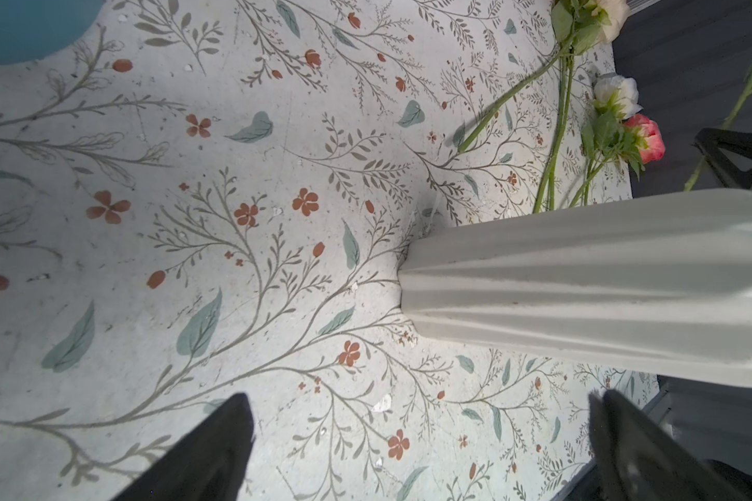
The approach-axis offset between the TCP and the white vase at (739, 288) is 4 cm.
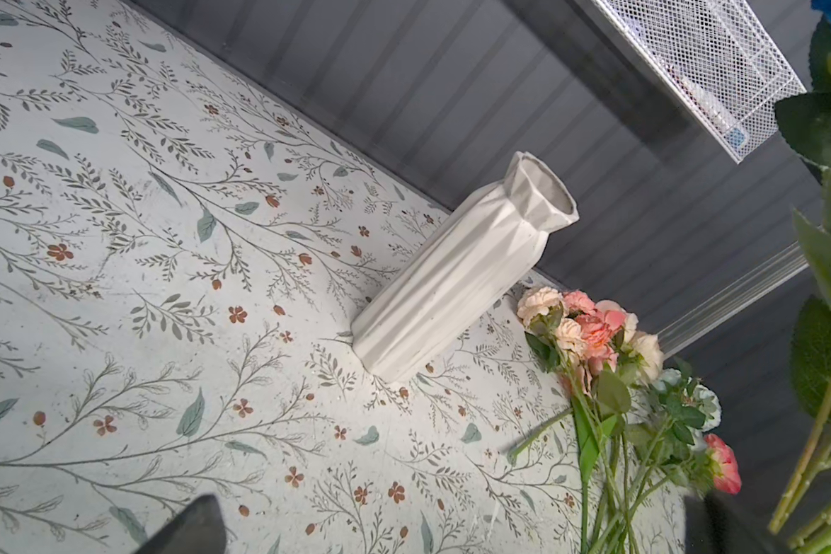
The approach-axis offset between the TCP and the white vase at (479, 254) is 28 cm.
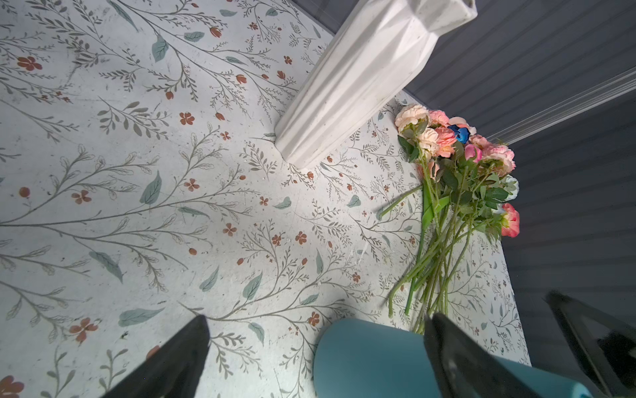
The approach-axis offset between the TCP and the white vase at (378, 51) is 15 cm.
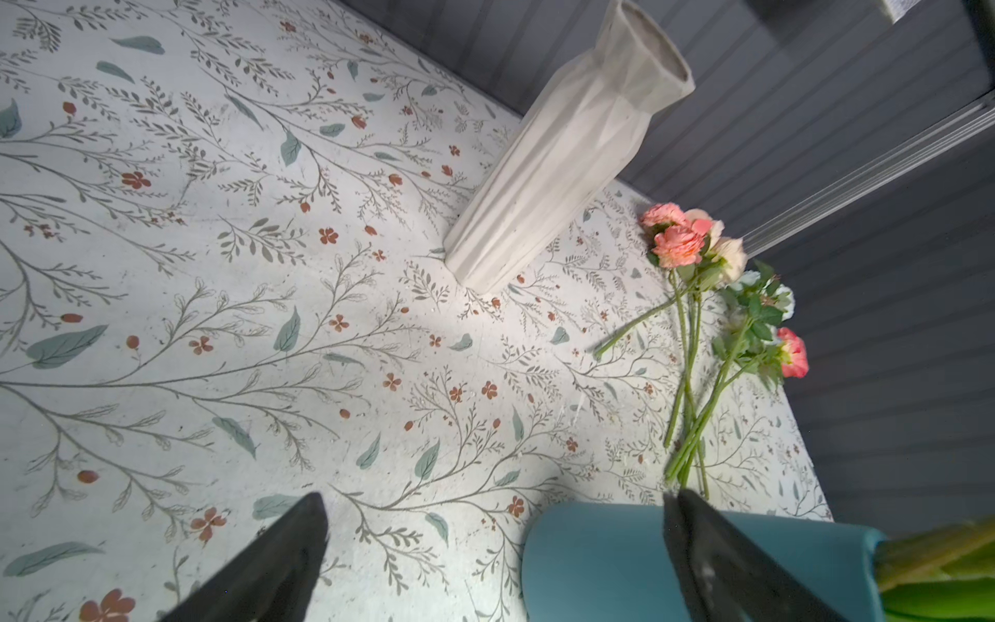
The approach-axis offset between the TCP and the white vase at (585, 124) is 19 cm.
